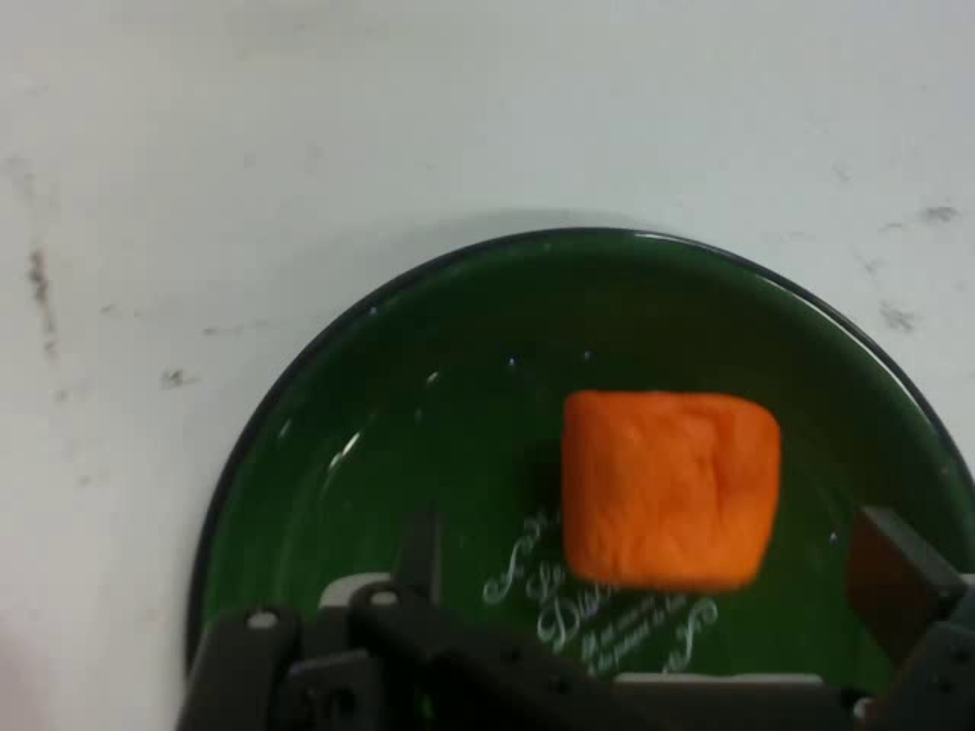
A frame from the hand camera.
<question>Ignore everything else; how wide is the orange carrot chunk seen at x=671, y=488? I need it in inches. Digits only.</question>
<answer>2.3</answer>
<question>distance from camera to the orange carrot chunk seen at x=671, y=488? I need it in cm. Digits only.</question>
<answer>24.4</answer>
